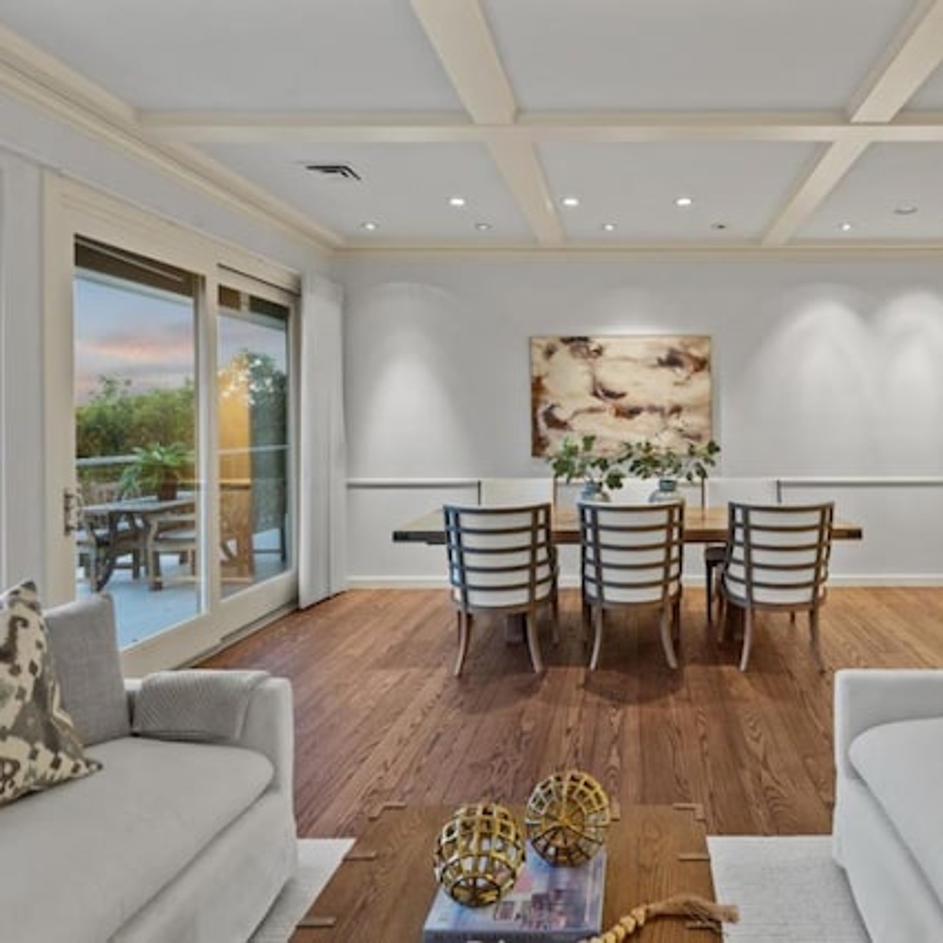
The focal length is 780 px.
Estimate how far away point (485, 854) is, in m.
1.359
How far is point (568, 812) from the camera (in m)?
1.494
